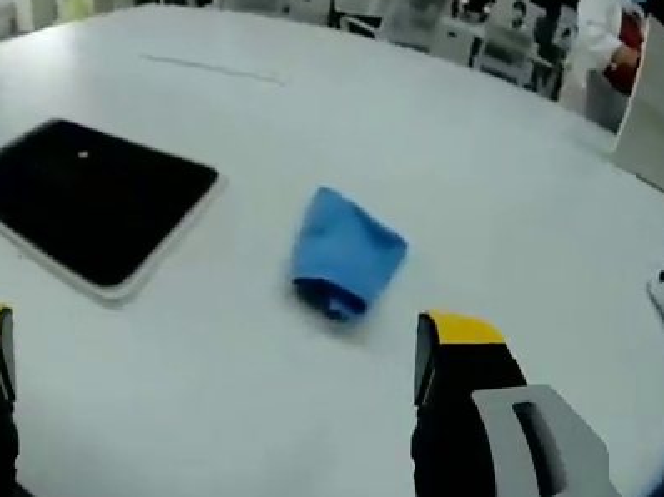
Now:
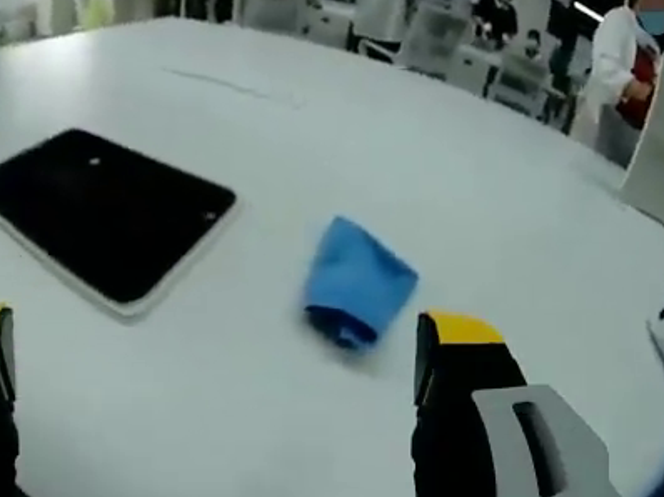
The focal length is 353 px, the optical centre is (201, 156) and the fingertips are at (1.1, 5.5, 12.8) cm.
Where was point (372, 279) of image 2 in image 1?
[361, 250]
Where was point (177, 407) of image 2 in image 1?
[168, 389]
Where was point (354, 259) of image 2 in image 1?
[342, 231]
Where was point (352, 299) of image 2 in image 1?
[341, 270]
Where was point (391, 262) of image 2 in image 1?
[381, 234]
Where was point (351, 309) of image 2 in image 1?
[340, 280]
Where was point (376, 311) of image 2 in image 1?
[365, 281]
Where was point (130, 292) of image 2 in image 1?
[116, 276]
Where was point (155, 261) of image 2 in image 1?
[141, 243]
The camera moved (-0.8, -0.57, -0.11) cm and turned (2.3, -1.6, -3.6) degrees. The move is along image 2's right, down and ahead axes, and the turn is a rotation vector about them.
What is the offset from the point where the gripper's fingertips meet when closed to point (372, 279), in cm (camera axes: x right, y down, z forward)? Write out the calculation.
Match in image 1: (361, 250)
Lens distortion: too large to triangulate
Depth by eye ~ 21.3 cm
Right of the camera ~ 11.9 cm
Down from the camera ~ 8.5 cm
Offset = (right, down, depth) - fingertips = (11.9, 8.5, 21.3) - (1.1, 5.5, 12.8) = (10.8, 3.0, 8.5) cm
Between the fingers? no
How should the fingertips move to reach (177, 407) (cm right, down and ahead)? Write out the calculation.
Match in image 1: (168, 389)
Lens distortion: too large to triangulate
Depth by eye ~ 15.4 cm
Right of the camera ~ -1.3 cm
Down from the camera ~ 13.5 cm
Offset = (right, down, depth) - fingertips = (-1.3, 13.5, 15.4) - (1.1, 5.5, 12.8) = (-2.4, 8.0, 2.6) cm
Between the fingers? no
